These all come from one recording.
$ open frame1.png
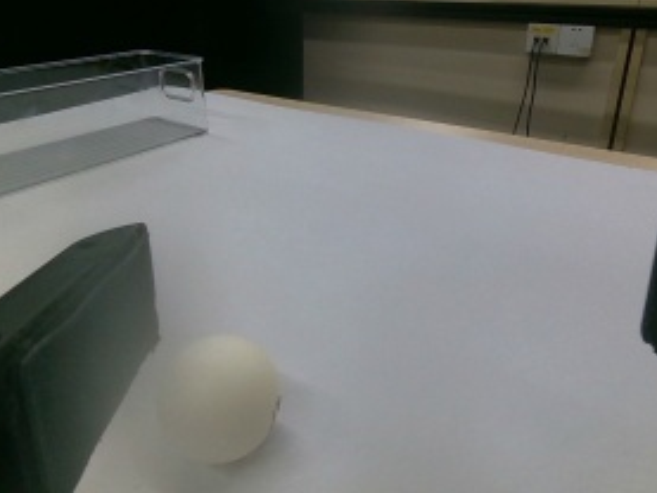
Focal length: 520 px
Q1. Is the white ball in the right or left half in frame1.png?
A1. left

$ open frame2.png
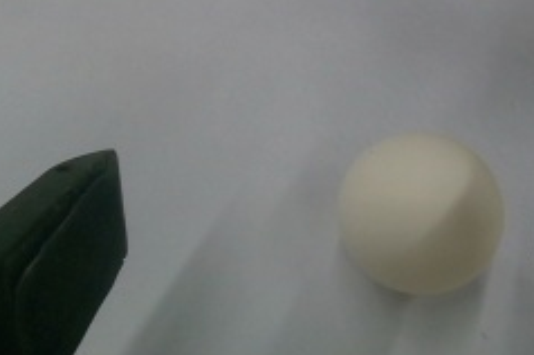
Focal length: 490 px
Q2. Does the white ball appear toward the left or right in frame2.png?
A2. right

